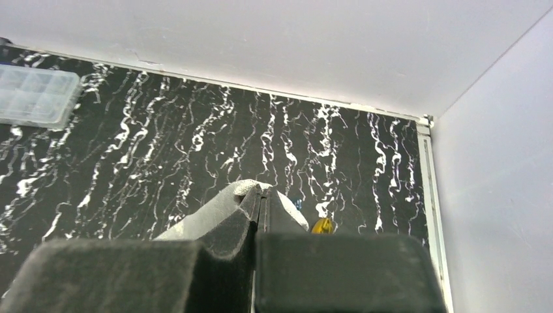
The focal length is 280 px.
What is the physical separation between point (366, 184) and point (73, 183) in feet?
2.052

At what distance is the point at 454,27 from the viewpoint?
1.787 ft

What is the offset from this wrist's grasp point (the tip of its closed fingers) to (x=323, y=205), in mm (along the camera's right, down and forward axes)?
(107, 82, 462)

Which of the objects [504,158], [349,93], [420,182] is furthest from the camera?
[349,93]

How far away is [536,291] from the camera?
0.434 metres

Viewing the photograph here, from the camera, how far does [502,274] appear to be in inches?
19.37

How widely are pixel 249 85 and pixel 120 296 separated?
74.2 cm

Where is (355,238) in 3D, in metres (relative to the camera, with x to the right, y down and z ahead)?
(0.009, 0.009, 0.033)

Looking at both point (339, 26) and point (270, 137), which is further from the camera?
point (270, 137)

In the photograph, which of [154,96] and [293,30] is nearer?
[293,30]

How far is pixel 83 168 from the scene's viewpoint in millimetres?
589

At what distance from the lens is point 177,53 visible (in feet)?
2.290

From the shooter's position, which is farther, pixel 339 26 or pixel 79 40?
pixel 79 40

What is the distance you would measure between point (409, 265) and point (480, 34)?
2.283 ft

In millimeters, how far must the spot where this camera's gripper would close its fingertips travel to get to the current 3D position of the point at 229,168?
488

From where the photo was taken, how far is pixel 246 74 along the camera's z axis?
2.387 ft

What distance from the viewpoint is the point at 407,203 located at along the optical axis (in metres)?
0.638

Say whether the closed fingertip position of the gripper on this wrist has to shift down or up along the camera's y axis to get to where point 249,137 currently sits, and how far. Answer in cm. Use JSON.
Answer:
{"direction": "up", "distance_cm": 6.8}

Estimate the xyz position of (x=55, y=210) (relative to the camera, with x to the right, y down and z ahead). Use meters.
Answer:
(-0.433, 0.099, 0.545)

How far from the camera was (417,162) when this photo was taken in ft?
2.264

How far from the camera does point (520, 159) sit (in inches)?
19.53

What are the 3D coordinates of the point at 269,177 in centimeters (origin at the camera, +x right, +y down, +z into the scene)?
(-1.6, 4.0, 62.8)

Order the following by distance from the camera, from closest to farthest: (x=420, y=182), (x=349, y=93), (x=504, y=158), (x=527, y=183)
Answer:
(x=527, y=183) < (x=504, y=158) < (x=420, y=182) < (x=349, y=93)

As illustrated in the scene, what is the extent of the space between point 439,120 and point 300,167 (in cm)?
41.1

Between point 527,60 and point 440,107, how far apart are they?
224 millimetres

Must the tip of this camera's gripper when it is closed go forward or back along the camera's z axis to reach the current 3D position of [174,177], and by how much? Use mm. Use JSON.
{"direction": "forward", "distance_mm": 455}

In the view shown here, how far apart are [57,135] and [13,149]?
84 mm
